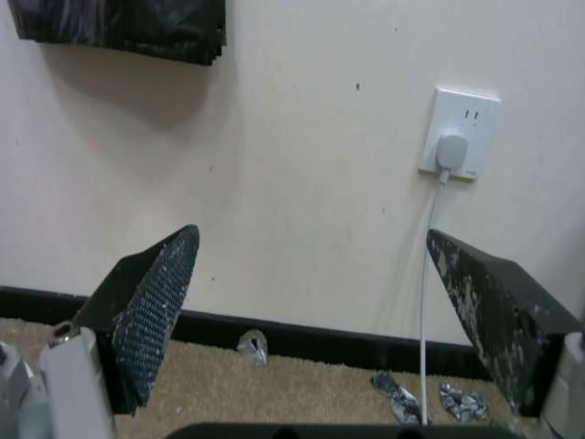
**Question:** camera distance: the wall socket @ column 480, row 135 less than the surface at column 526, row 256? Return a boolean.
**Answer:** True

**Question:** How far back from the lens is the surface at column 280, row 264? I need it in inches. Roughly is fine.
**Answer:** The surface at column 280, row 264 sits about 24in away.

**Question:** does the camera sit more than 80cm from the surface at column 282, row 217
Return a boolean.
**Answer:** False

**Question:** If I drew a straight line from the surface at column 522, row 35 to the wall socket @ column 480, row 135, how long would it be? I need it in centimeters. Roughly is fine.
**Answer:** Best guess: 12cm.

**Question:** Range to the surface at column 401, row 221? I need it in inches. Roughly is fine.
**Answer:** I'd estimate 22in.

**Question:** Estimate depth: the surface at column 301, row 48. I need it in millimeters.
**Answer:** I'd estimate 453mm.

